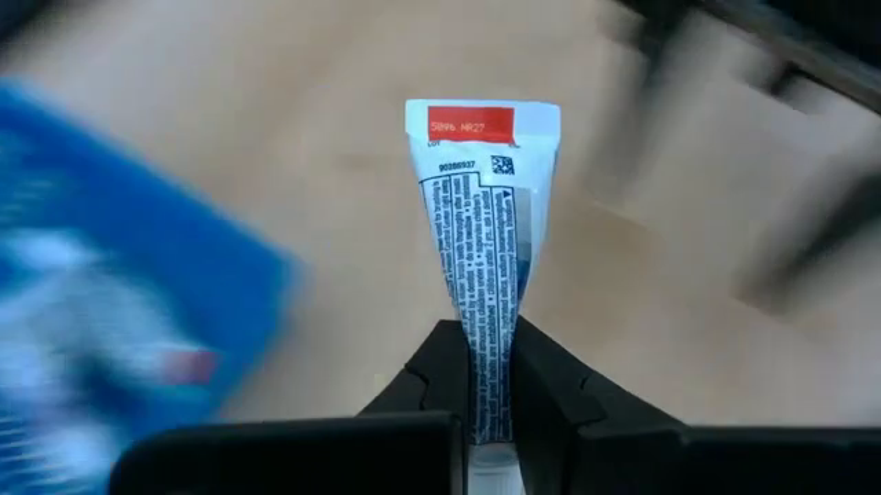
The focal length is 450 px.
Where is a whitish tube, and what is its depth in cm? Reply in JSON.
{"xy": [485, 143], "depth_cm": 9.1}
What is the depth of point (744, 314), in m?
0.206
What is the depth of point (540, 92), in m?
0.247
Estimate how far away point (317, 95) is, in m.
0.236
